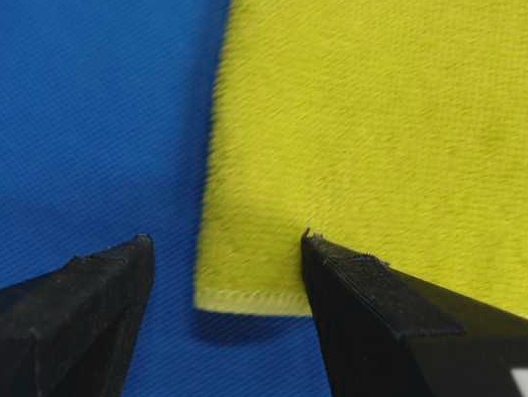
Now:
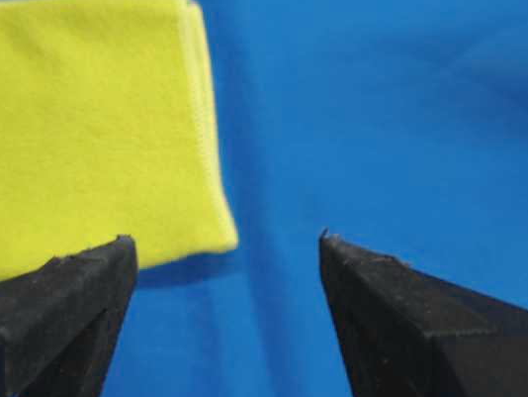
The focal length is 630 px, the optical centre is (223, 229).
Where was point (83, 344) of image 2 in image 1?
on the gripper
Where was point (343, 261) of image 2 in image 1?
on the gripper
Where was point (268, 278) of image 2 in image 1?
out of view
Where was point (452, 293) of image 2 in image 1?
on the gripper
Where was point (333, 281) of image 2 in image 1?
on the gripper
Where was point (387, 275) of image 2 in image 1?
on the gripper
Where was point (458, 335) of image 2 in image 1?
on the gripper
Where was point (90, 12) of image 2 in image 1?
out of view
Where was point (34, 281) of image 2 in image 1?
on the gripper
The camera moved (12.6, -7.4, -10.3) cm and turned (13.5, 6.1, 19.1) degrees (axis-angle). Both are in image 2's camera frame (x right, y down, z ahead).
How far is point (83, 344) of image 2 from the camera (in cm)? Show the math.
In image 1: it moves with the camera, so can't triangulate
Estimated depth ≈ 13.6 cm
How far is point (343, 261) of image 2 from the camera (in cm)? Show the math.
In image 1: it moves with the camera, so can't triangulate
Estimated depth ≈ 13.7 cm
